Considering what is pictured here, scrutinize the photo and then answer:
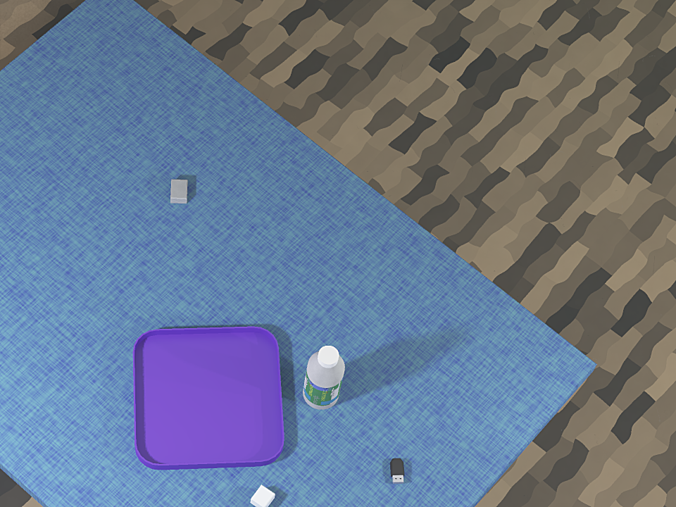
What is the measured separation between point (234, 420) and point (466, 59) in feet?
5.283

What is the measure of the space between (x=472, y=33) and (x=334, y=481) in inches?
67.09

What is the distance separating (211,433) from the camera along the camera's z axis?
101.04 inches

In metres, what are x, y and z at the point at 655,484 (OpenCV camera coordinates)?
(0.650, 0.474, 3.511)

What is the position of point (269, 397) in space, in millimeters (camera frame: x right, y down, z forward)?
(-104, 218, 2602)

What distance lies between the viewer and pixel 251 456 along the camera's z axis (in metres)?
2.555

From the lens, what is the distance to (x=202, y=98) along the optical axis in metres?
2.842

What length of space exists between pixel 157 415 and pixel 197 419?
0.060 metres

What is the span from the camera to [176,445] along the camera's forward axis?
2553mm

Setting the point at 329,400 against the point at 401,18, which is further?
the point at 401,18

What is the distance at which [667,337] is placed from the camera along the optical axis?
3670 millimetres

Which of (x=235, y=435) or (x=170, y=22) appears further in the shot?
(x=170, y=22)

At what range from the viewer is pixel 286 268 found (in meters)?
2.709

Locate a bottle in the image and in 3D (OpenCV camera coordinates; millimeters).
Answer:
[323, 378], at (-21, 183, 2511)

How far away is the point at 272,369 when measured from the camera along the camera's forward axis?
2624mm

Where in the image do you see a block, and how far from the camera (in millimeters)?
(263, 497), 2509 millimeters

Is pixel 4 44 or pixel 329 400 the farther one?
pixel 4 44

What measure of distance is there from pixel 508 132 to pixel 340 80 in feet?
1.305

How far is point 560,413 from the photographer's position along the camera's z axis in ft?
11.698
